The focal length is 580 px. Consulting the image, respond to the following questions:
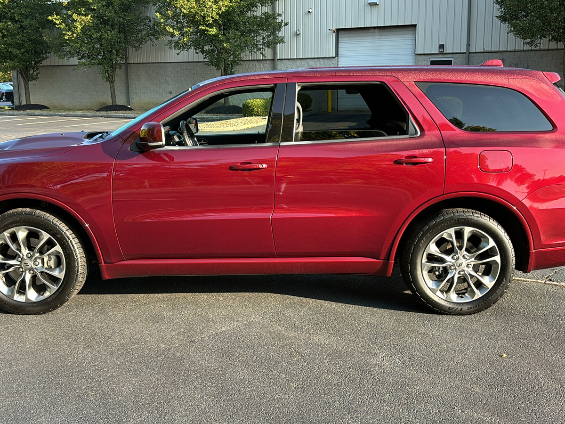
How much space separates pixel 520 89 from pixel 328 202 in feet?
5.24

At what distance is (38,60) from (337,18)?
18.9m

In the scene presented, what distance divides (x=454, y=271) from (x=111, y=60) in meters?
31.3

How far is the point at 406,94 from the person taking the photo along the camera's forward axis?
13.7 ft

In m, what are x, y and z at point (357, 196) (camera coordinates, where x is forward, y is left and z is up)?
(4.07, -0.53, 0.11)

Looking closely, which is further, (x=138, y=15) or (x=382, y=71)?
(x=138, y=15)

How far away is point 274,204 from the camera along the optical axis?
4.06 metres

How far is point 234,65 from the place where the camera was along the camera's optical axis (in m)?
29.4

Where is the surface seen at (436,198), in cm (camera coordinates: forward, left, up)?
(410, -108, 9)

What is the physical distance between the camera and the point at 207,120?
15.8ft

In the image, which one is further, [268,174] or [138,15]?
[138,15]

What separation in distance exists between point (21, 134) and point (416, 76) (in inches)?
713

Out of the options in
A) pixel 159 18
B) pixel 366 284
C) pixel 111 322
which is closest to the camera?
pixel 111 322

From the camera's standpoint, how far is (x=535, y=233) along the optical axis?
4169 mm

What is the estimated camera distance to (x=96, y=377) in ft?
10.8

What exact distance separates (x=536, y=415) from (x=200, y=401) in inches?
67.4

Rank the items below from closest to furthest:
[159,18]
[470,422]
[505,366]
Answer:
[470,422]
[505,366]
[159,18]

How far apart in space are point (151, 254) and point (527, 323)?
2.72 meters

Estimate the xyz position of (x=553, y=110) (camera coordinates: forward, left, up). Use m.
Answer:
(4.16, -1.92, 0.72)

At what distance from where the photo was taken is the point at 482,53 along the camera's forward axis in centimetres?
2661

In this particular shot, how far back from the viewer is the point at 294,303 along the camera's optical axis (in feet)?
14.7

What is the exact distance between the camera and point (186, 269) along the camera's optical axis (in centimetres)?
421
